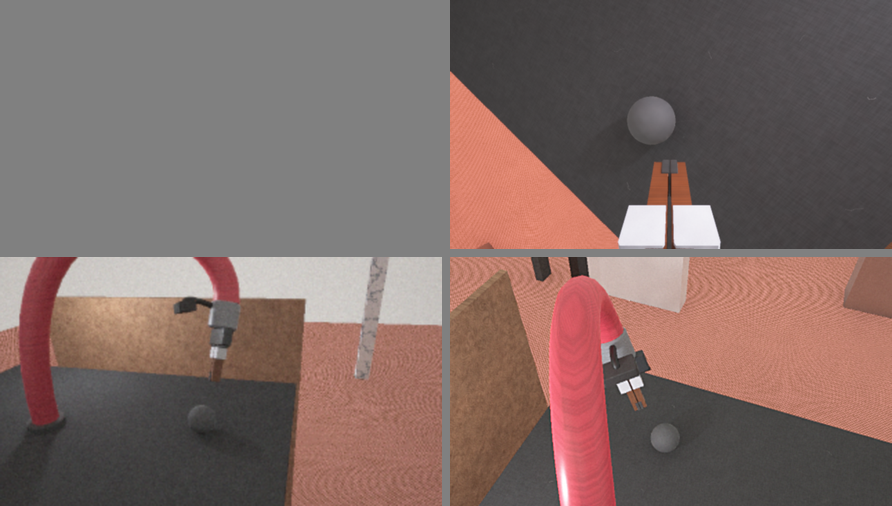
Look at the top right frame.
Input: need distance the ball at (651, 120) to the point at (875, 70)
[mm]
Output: 272 millimetres
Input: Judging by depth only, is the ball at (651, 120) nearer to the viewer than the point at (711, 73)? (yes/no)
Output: yes
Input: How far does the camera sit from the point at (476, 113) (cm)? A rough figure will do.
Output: 166 centimetres
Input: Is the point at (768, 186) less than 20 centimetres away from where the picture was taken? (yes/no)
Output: no
